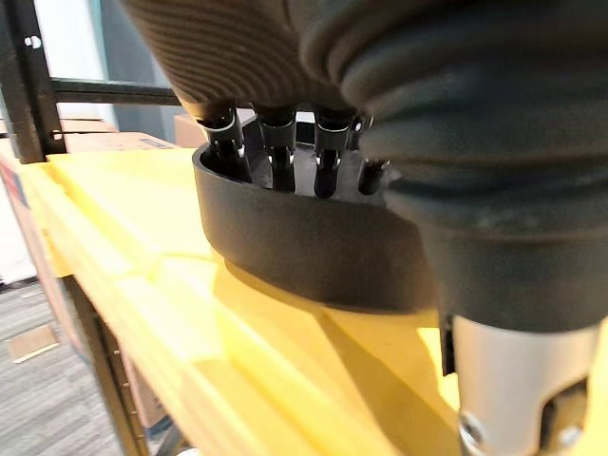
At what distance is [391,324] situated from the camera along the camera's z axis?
0.358 ft

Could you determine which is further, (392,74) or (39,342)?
(39,342)

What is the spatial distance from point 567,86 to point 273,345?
81 mm

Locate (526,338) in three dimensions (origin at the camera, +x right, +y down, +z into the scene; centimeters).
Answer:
(4.0, 1.9, 5.3)

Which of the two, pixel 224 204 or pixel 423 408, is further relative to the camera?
pixel 224 204

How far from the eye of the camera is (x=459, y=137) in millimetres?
47

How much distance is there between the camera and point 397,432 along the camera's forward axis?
72 millimetres

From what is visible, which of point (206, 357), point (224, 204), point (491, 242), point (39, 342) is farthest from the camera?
point (39, 342)

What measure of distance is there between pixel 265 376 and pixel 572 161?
77mm

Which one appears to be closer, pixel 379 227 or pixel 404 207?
pixel 404 207

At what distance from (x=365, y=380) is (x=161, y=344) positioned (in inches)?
2.30

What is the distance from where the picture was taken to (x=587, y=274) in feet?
0.155

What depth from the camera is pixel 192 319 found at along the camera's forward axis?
87 millimetres

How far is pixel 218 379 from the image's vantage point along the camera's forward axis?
72 mm

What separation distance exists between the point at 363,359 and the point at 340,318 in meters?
0.024

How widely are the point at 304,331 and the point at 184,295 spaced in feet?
0.133

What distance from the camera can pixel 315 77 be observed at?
69 mm

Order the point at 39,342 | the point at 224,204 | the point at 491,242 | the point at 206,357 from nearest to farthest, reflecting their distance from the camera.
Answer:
the point at 491,242
the point at 206,357
the point at 224,204
the point at 39,342

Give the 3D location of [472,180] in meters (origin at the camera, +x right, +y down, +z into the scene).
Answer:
(0.028, -0.010, 0.050)

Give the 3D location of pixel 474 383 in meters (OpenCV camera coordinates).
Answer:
(0.036, 0.032, 0.063)

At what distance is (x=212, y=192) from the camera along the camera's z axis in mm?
102

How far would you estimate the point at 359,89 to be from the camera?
5.7 cm

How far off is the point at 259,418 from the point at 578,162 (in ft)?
0.257
